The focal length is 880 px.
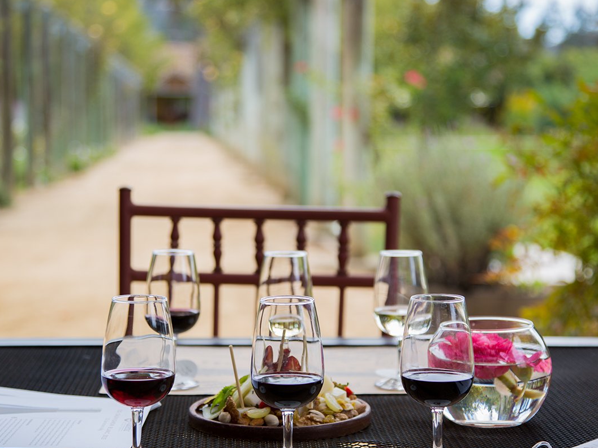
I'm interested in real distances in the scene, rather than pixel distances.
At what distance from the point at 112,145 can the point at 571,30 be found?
2435 centimetres

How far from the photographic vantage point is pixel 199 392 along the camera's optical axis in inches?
53.4

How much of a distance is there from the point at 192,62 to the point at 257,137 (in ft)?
154

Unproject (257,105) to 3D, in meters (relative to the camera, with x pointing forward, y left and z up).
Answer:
(17.92, 0.85, 2.41)

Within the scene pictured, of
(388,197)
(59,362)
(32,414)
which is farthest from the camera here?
(388,197)

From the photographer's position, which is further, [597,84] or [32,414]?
[597,84]

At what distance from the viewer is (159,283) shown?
4.74ft

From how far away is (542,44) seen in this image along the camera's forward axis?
10931 mm

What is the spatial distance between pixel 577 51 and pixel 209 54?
1114 centimetres

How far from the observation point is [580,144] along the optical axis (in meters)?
3.09

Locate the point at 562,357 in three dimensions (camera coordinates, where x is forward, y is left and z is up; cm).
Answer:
(166, -50, -25)

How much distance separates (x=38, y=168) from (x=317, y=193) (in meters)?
8.00

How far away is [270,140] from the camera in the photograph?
14829 mm

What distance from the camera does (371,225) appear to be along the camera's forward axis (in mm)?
7857

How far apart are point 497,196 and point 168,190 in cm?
979

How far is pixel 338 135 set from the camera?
30.0 ft

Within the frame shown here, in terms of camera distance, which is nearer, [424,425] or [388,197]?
[424,425]

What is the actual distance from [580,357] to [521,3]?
9227 millimetres

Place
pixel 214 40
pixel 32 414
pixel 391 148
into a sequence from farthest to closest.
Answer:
pixel 214 40, pixel 391 148, pixel 32 414

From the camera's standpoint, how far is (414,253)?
1487 mm

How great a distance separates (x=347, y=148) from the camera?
7.87 meters

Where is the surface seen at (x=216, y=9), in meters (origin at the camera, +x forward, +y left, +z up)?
(13.84, 1.30, 3.37)

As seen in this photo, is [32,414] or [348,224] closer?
[32,414]
